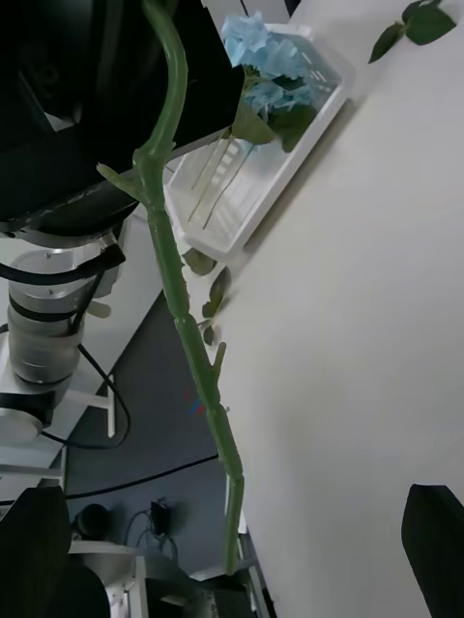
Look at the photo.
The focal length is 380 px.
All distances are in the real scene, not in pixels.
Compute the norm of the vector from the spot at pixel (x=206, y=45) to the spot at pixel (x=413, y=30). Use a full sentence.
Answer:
The distance from the spot at pixel (x=206, y=45) to the spot at pixel (x=413, y=30) is 53.7 cm.
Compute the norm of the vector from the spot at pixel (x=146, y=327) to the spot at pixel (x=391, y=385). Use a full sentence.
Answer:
The distance from the spot at pixel (x=146, y=327) to the spot at pixel (x=391, y=385) is 283.3 cm.
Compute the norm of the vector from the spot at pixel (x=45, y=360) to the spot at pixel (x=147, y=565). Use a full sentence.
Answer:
The distance from the spot at pixel (x=45, y=360) to the spot at pixel (x=147, y=565) is 32.2 cm.
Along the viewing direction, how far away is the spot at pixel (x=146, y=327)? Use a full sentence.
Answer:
In this image, the depth of the spot at pixel (x=146, y=327) is roughly 310.0 cm.
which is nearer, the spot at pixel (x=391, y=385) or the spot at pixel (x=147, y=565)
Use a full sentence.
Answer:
In the comparison between the spot at pixel (x=391, y=385) and the spot at pixel (x=147, y=565), the closer to the camera is the spot at pixel (x=391, y=385).
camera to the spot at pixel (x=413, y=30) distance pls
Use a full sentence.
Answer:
Measured from the camera, the spot at pixel (x=413, y=30) is 51.8 cm away.
